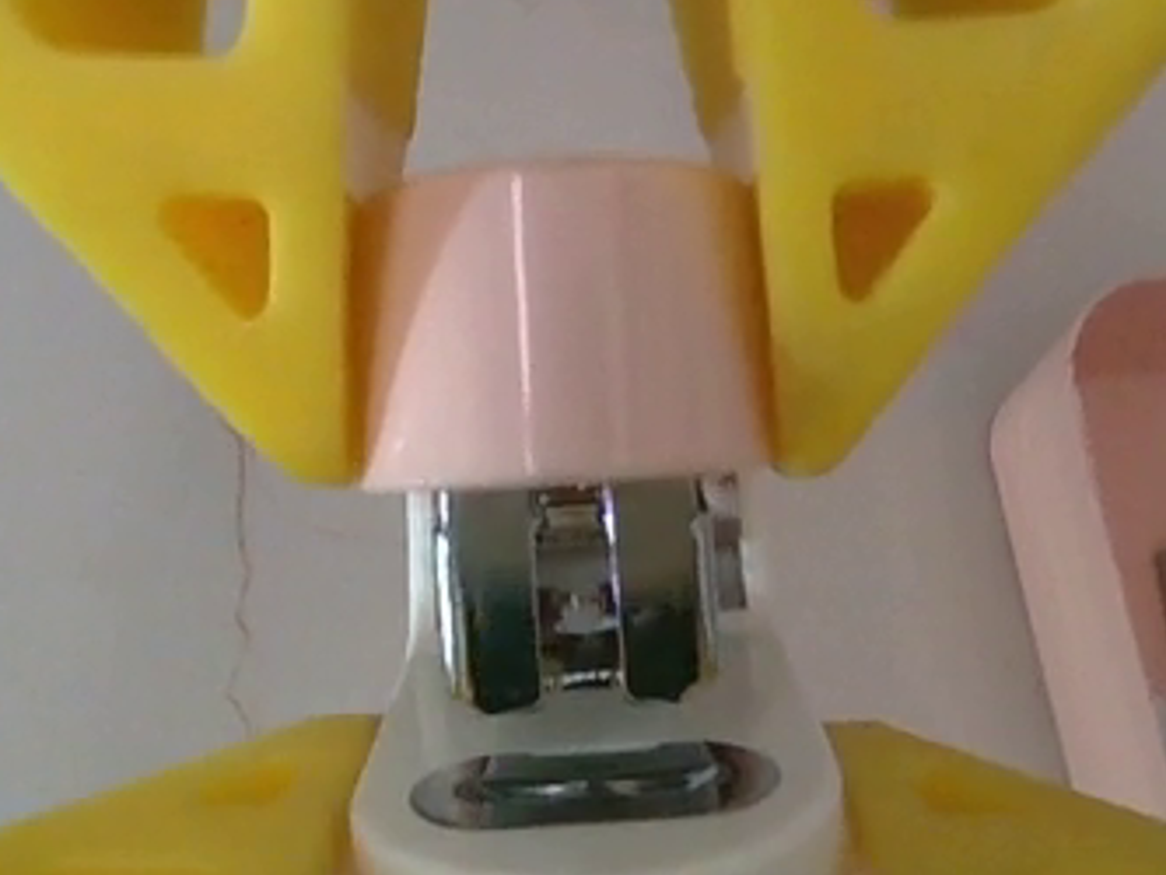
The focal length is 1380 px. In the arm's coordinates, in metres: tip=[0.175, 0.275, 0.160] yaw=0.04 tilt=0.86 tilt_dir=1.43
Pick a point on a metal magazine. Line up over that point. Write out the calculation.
Metal magazine: at (575, 593)
Going straight down, the gripper lands at: (604, 785)
Gap right in the picture ≈ -0.007 m
Gap up in the picture ≈ 0.009 m
Picture right, in the arm's axes = (cos(yaw), sin(yaw)) = (cos(0.04), sin(0.04)) = (0.999, 0.040)
Picture up, in the arm's axes = (-sin(yaw), cos(yaw)) = (-0.040, 0.999)
Move = gap right * picture right + gap up * picture up = -0.007 * (0.999, 0.040) + 0.009 * (-0.040, 0.999) = (-0.007, 0.009) m
Goal = tip + move = (0.175, 0.275) + (-0.007, 0.009) = (0.168, 0.284) m
Distance to move = sqrt((-0.007)^2 + 0.009^2) = 0.011 m
Lined up before moving (within 0.02 m)? 0.011 < 0.02, so yes
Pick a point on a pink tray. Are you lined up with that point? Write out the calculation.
Pink tray: at (1048, 505)
Going straight down, the gripper lands at: (604, 785)
Gap right in the picture ≈ 0.106 m
Gap up in the picture ≈ 0.051 m
Picture right, in the arm's axes = (cos(yaw), sin(yaw)) = (cos(0.04), sin(0.04)) = (0.999, 0.040)
Picture up, in the arm's axes = (-sin(yaw), cos(yaw)) = (-0.040, 0.999)
Move = gap right * picture right + gap up * picture up = 0.106 * (0.999, 0.040) + 0.051 * (-0.040, 0.999) = (0.104, 0.055) m
Goal = tip + move = (0.175, 0.275) + (0.104, 0.055) = (0.279, 0.330) m
Distance to move = sqrt(0.104^2 + 0.055^2) = 0.118 m
Lined up (within 0.02 m)? 0.118 >= 0.02, so no
